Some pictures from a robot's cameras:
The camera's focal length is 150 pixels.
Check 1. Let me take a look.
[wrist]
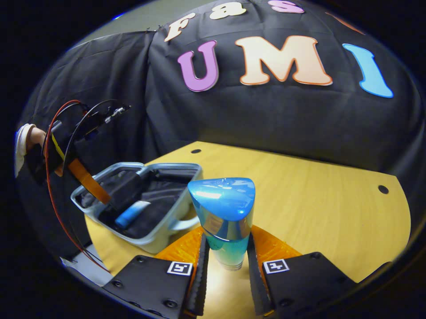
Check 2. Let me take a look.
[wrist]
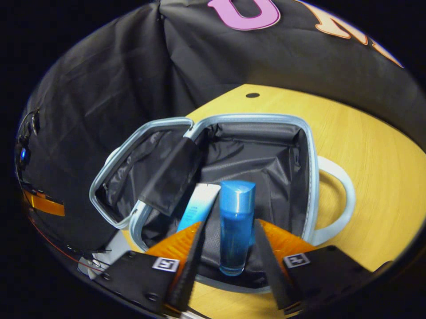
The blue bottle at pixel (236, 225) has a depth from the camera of 11.3 cm.
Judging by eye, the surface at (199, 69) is 67.5 cm from the camera.
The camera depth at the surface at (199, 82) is 78.0 cm.
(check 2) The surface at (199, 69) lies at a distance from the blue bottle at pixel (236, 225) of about 88.8 cm.
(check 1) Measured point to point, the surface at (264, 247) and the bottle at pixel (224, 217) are 5.1 cm apart.
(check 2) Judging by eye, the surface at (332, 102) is 35.8 cm from the camera.
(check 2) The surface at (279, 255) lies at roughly 6.0 cm from the camera.
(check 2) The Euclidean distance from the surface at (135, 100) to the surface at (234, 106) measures 68.7 cm.
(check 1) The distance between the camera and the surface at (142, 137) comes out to 109.2 cm.
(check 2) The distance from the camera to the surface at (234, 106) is 51.7 cm.
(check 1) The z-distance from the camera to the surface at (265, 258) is 6.7 cm.
